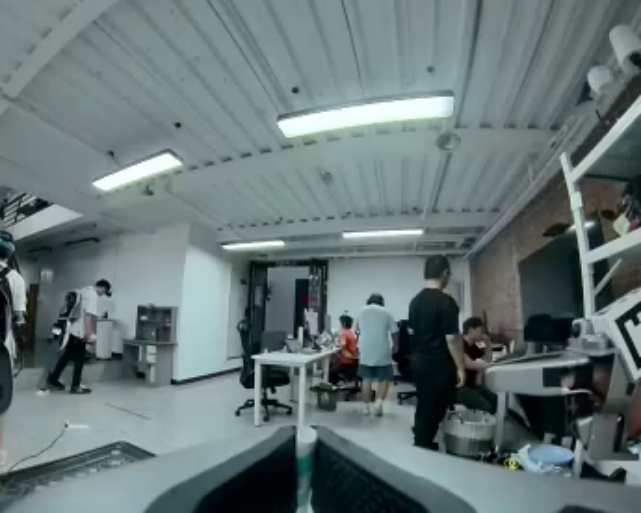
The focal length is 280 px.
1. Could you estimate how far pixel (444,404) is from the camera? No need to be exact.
1.8 meters
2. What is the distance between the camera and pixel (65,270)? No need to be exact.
5.0 meters
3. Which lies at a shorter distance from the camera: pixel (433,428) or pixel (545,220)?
Pixel (433,428)
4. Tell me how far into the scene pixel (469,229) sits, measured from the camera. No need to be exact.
4.8 meters
